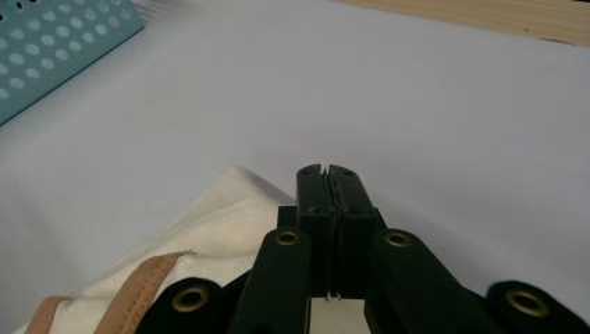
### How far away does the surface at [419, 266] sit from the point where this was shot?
6.0cm

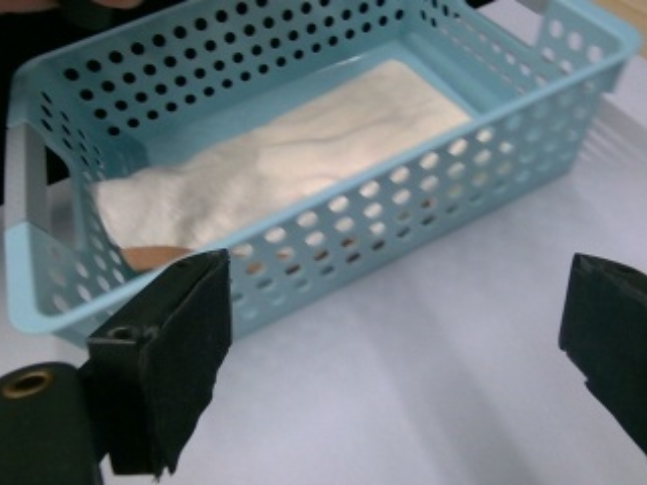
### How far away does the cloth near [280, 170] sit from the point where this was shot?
28.7cm

